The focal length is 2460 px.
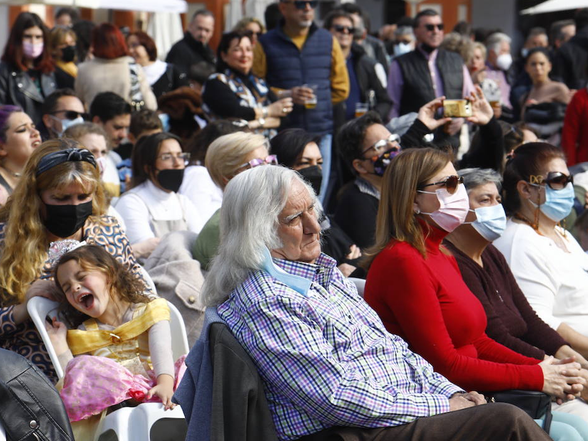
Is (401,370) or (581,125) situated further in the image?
(581,125)

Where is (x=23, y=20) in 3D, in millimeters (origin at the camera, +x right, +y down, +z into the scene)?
(-1872, -1386, 17036)

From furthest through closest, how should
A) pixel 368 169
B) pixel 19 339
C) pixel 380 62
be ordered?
pixel 380 62, pixel 368 169, pixel 19 339

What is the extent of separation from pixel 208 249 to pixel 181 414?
2.52 meters

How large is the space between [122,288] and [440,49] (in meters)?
10.8

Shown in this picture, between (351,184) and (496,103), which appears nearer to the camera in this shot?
(351,184)

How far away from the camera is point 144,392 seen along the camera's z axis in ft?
26.0

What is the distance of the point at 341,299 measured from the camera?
23.7 ft

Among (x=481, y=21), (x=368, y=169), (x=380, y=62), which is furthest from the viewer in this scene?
(x=481, y=21)

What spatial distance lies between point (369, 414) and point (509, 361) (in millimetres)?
2092

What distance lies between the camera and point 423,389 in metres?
7.43

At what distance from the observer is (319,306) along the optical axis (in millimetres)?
6886

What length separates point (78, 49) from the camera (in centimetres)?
2462

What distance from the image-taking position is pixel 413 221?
8.33m

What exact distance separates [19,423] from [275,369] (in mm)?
699

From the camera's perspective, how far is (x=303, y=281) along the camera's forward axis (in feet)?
22.6

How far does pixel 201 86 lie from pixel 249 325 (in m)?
15.2

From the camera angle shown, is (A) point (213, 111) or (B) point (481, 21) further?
(B) point (481, 21)

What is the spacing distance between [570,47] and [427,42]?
4.76 meters

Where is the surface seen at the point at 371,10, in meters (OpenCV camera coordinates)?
(1.72, -4.66, 54.77)

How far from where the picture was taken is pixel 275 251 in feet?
22.9

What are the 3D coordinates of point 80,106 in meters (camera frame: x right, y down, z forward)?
(-1.29, -0.69, 14.83)

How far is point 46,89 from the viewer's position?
17206 mm
